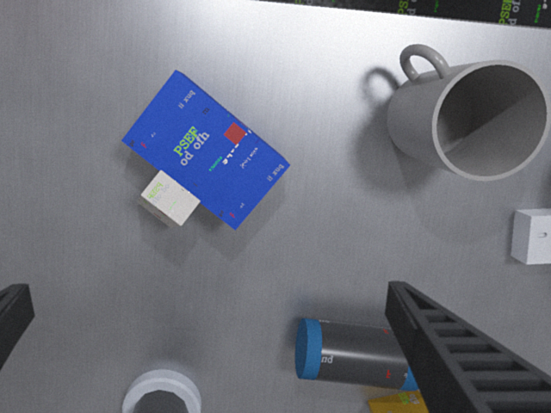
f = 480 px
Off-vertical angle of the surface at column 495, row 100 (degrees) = 1
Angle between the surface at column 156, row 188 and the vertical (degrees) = 69
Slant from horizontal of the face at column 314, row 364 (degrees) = 0
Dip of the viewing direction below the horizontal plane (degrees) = 76
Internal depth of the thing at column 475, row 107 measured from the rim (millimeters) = 114
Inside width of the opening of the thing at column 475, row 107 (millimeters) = 87
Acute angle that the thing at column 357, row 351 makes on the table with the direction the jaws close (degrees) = 8
